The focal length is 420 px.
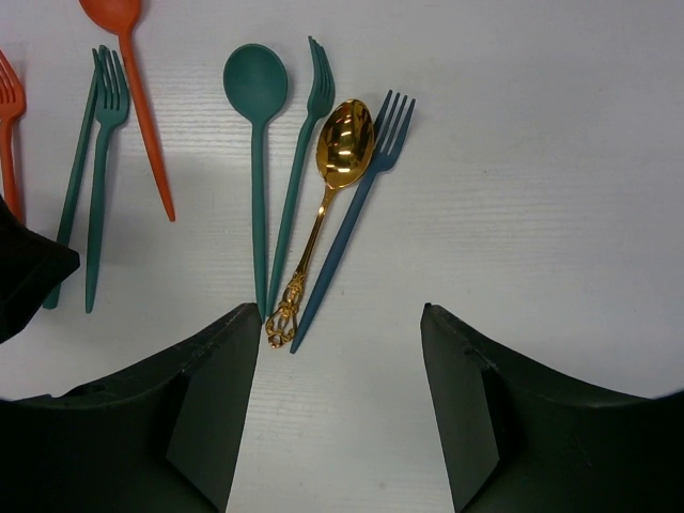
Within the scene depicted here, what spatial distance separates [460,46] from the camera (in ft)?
0.84

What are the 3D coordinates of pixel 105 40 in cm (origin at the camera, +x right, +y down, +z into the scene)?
(-16.0, -14.7, 28.6)

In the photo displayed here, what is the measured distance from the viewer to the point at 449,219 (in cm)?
26.3

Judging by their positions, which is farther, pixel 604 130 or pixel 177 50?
pixel 177 50

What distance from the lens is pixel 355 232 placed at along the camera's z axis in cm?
27.0

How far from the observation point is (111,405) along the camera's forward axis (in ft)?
0.19

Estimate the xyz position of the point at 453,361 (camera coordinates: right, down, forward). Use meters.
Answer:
(0.029, 0.027, 0.107)

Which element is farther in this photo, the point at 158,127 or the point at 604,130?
the point at 158,127

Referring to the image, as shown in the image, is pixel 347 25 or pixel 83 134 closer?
pixel 347 25

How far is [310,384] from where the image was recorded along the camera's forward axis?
27.8 centimetres

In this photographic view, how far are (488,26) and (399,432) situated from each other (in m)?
0.26

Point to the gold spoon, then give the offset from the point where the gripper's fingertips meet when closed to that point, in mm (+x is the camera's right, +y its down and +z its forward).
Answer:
(344,133), offset (4, -92, 97)

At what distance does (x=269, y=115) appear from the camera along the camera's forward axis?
26.9cm

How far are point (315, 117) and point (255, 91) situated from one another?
41 millimetres

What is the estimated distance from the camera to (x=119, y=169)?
0.29 meters

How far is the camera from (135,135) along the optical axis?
0.29 meters

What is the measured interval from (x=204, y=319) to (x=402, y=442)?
154mm

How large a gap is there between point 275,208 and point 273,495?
19.4 centimetres
